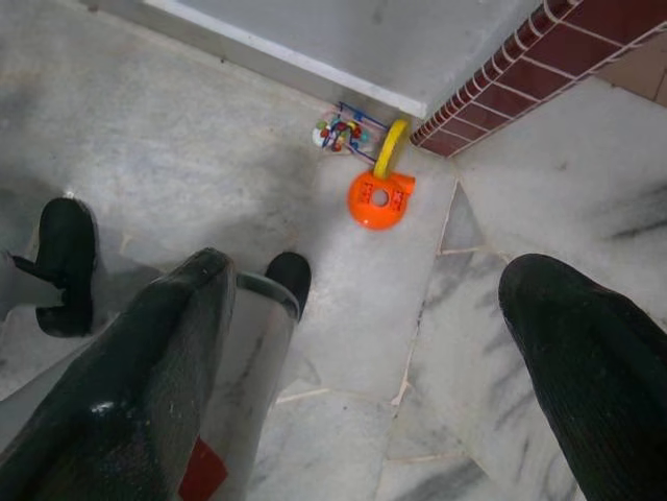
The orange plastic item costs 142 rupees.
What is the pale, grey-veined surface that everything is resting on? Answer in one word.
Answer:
Floor
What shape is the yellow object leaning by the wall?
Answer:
It is shaped like a ring.
Estimate depth: the spot at x=380, y=187. Give it in inches. No need to be exact. Just the number.
Answer:
24
Let me know the depth of the pale marble floor at x=208, y=177. Give it in inches. No need to be exact. Just the number.
Answer:
25
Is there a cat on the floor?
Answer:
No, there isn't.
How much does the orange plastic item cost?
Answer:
142 rupees
Is the camera closer to the surface at x=162, y=73 than to the surface at x=524, y=288?
Answer:
no
Tell me how far it is between the pale marble floor at x=208, y=177 and the surface at x=210, y=346. Give it in inches. No need to be exact. Just the number.
Answer:
23
